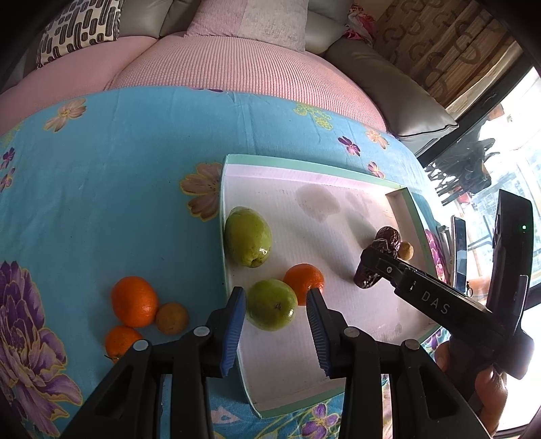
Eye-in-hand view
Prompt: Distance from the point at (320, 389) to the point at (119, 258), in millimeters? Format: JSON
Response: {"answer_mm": 210}

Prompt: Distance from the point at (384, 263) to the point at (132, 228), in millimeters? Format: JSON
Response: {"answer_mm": 221}

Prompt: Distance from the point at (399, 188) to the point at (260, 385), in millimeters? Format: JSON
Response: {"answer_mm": 332}

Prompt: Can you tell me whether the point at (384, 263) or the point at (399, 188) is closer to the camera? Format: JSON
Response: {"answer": "point at (384, 263)"}

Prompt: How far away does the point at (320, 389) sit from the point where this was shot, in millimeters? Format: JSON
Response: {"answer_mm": 148}

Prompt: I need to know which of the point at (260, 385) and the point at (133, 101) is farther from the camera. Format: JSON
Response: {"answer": "point at (133, 101)"}

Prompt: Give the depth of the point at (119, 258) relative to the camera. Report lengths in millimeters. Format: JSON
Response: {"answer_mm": 140}

